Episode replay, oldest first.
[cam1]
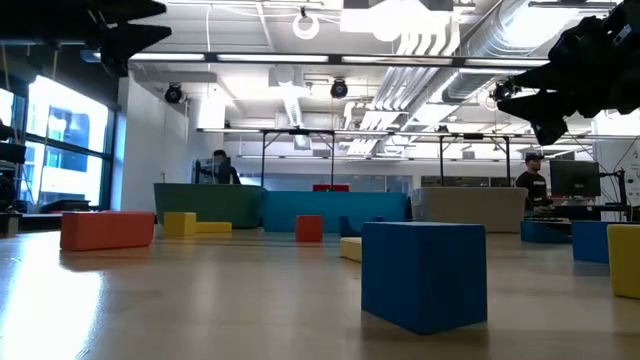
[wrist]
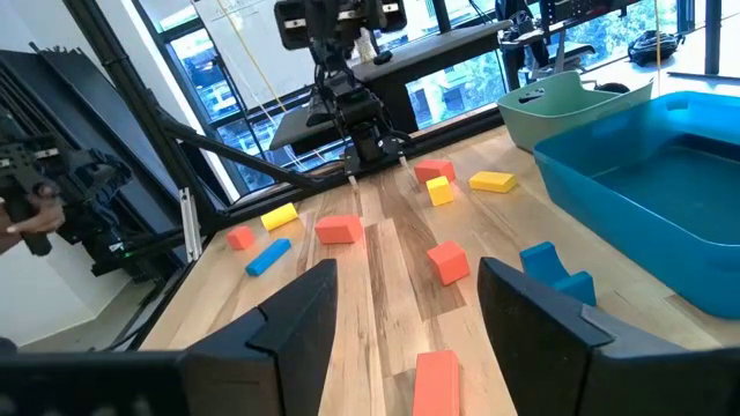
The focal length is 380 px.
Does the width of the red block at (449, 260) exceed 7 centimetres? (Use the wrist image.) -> no
